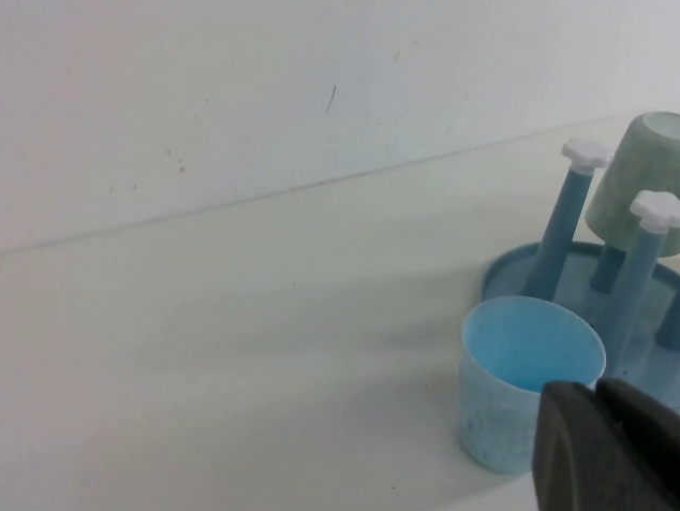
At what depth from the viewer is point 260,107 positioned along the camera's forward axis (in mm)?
544

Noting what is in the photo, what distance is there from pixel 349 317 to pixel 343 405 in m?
0.087

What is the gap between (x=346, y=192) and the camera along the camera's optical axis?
2.029 ft

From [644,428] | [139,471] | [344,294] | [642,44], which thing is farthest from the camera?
[642,44]

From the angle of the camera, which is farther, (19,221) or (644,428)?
(19,221)

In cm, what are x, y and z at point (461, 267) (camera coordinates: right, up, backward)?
(10.3, -1.1, -55.1)

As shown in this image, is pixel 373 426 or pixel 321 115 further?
pixel 321 115

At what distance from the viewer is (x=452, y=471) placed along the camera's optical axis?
1.294 feet

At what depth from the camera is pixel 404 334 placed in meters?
0.480

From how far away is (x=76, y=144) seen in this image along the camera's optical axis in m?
0.495

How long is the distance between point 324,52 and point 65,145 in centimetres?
21.6

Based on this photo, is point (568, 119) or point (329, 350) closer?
point (329, 350)

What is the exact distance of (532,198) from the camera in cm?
65.6

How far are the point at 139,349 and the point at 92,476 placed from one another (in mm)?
90

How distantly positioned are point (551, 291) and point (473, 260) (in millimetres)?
89

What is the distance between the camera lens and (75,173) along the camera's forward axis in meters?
0.505

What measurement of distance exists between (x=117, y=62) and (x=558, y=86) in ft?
1.455

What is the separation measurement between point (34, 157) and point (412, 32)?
0.322 meters

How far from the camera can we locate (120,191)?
530 millimetres

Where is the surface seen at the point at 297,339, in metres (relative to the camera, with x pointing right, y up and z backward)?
(-0.030, -0.059, -0.452)

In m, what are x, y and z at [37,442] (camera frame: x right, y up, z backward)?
(-0.171, -0.106, -0.367)

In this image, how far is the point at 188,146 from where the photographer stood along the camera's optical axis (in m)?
0.534

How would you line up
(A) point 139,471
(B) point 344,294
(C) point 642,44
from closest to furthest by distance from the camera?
1. (A) point 139,471
2. (B) point 344,294
3. (C) point 642,44
